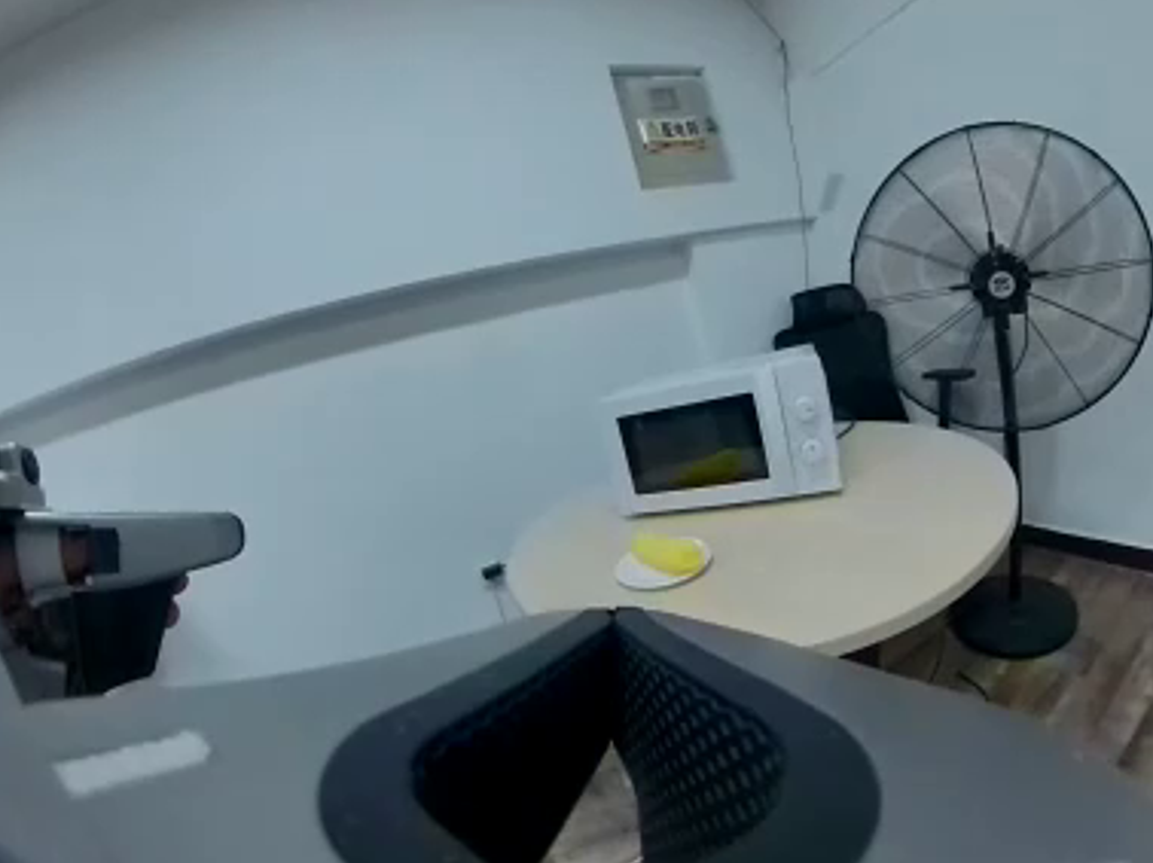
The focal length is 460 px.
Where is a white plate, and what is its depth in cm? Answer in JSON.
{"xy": [629, 571], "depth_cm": 69.5}
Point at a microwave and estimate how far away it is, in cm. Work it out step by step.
Pixel: (745, 431)
Edges: (612, 460), (830, 416)
Size in the image = √((830 - 612)² + (460 - 416)²) = 222 px
Physical size ≈ 42.2 cm
Distance = focal length · physical size / size in the image = 460 · 42.2 / 222 = 87.4 cm
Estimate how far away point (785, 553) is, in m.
0.632
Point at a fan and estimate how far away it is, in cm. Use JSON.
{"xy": [1002, 257], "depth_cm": 94.1}
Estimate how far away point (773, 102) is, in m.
1.883
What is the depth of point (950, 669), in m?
1.056
